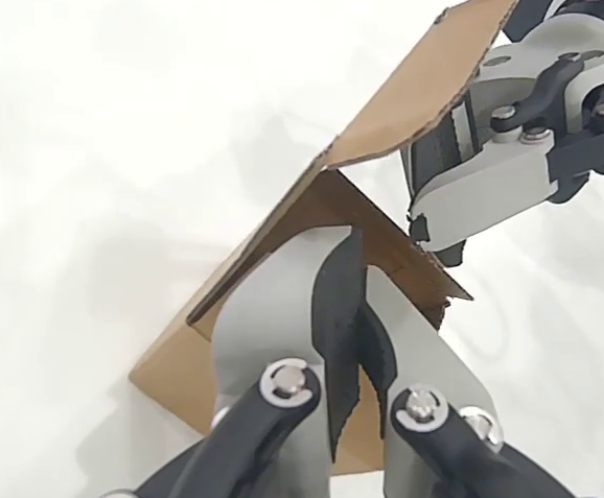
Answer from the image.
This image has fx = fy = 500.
Okay, the spot at pixel (238, 96) versus the spot at pixel (41, 14): which one's closer to the camera?
Answer: the spot at pixel (41, 14)
Okay, the spot at pixel (208, 478) versus the spot at pixel (508, 380): which one's closer to the camera?
Answer: the spot at pixel (208, 478)
Okay, the spot at pixel (444, 330) versus the spot at pixel (261, 299): which one's closer to the camera?
Answer: the spot at pixel (261, 299)
How far off is the spot at pixel (254, 287) from whoever took this picture?
Answer: 105 millimeters
